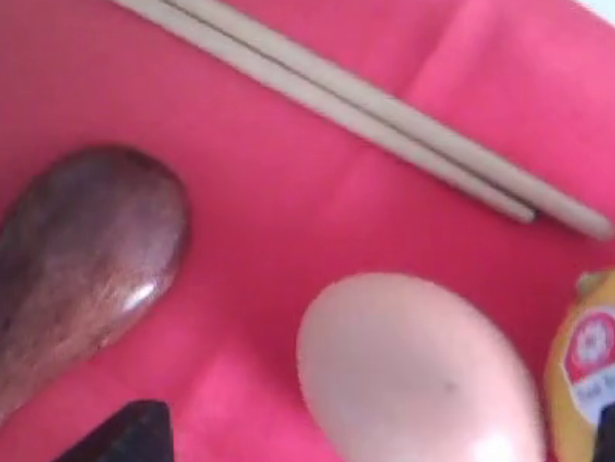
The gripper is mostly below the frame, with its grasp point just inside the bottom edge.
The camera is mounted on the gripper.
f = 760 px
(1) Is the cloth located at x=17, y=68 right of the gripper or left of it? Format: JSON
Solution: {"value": "left"}
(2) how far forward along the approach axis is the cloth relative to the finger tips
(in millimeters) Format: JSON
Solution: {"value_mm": 91}
